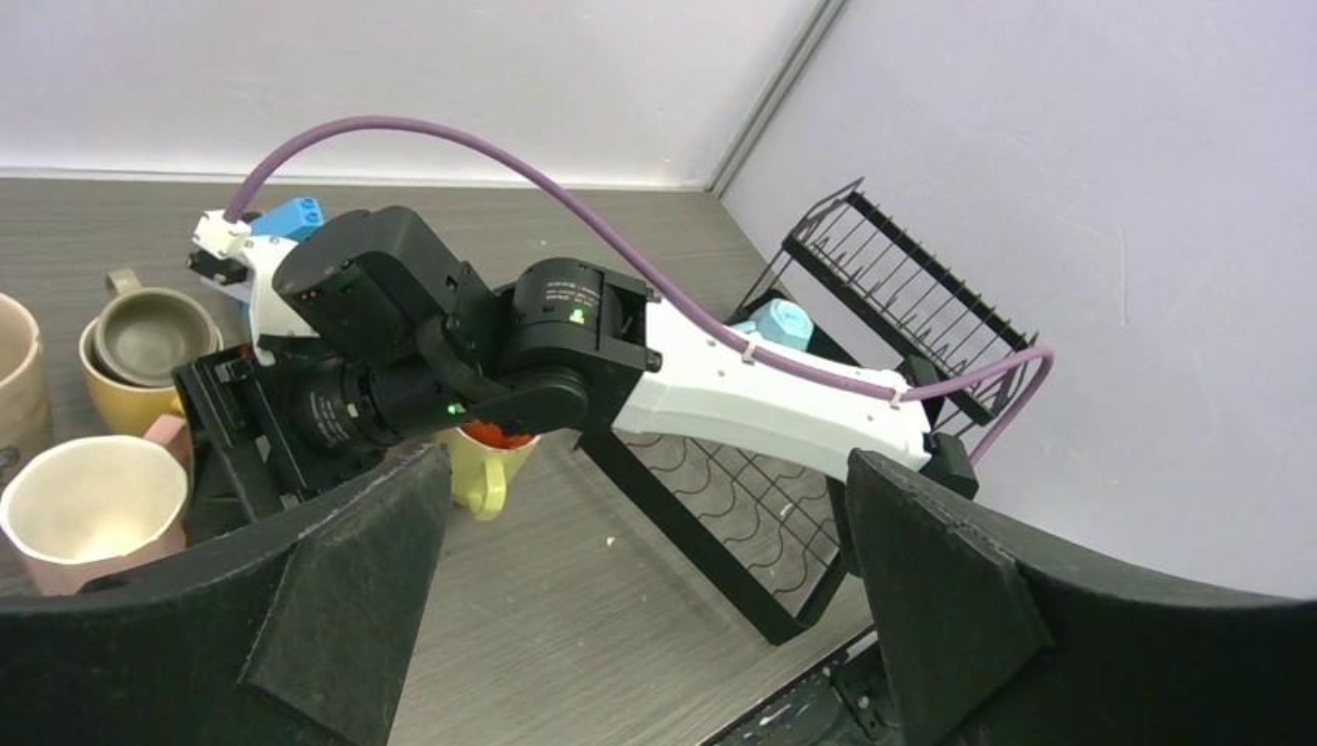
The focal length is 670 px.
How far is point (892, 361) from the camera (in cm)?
98.8
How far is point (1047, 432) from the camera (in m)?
0.86
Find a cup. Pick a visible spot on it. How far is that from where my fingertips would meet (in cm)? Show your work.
Where the fingertips would meet: at (647, 458), depth: about 14.9 cm
Cup: at (157, 333), depth: about 45.8 cm
Forward = object depth - fingertip depth = 45.8 - 14.9 = 30.9 cm
Right of the fingertips: about -34.3 cm
Down from the fingertips: about -4.8 cm
Total distance = sqrt(forward^2 + right^2 + down^2) = sqrt(30.9^2 + (-34.3)^2 + (-4.8)^2) = 46.4 cm
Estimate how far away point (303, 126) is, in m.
0.73
